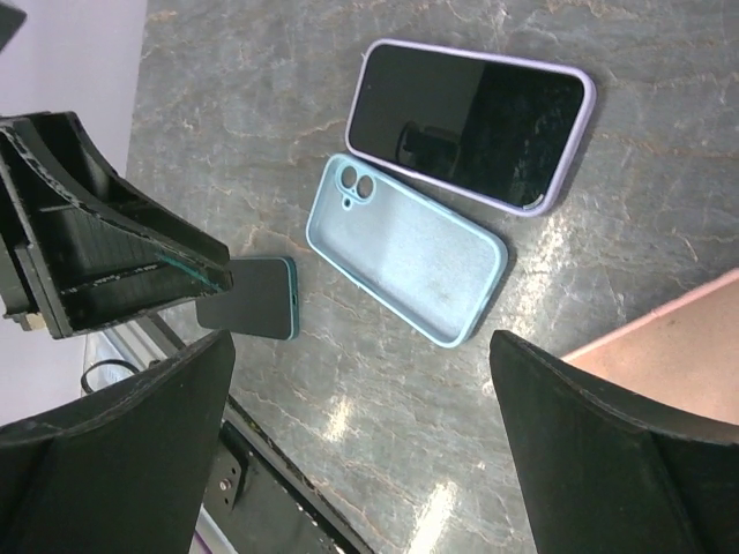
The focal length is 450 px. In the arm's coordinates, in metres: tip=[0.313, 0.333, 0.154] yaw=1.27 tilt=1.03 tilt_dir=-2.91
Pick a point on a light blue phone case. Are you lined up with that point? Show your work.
Light blue phone case: at (424, 260)
Spot straight below the gripper: (521, 306)
Offset right in the image ~ -0.064 m
Offset up in the image ~ 0.027 m
Image right, in the arm's axes = (cos(yaw), sin(yaw)) = (cos(1.27), sin(1.27)) = (0.296, 0.955)
Image up, in the arm's axes = (-sin(yaw), cos(yaw)) = (-0.955, 0.296)
Move = offset right * image right + offset up * image up = -0.064 * (0.296, 0.955) + 0.027 * (-0.955, 0.296) = (-0.045, -0.053) m
New position = tip + move = (0.313, 0.333) + (-0.045, -0.053) = (0.268, 0.280) m
Distance to move = sqrt((-0.045)**2 + (-0.053)**2) = 0.070 m
Lined up (within 0.02 m)? 0.070 >= 0.02, so no
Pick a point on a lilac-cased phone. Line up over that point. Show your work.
Lilac-cased phone: at (589, 97)
Spot straight below the gripper: (521, 306)
Offset right in the image ~ 0.040 m
Offset up in the image ~ 0.104 m
Image right, in the arm's axes = (cos(yaw), sin(yaw)) = (cos(1.27), sin(1.27)) = (0.296, 0.955)
Image up, in the arm's axes = (-sin(yaw), cos(yaw)) = (-0.955, 0.296)
Move = offset right * image right + offset up * image up = 0.040 * (0.296, 0.955) + 0.104 * (-0.955, 0.296) = (-0.087, 0.069) m
New position = tip + move = (0.313, 0.333) + (-0.087, 0.069) = (0.226, 0.402) m
Distance to move = sqrt((-0.087)**2 + 0.069**2) = 0.111 m
Lined up before moving (within 0.02 m)? 0.111 >= 0.02, so no
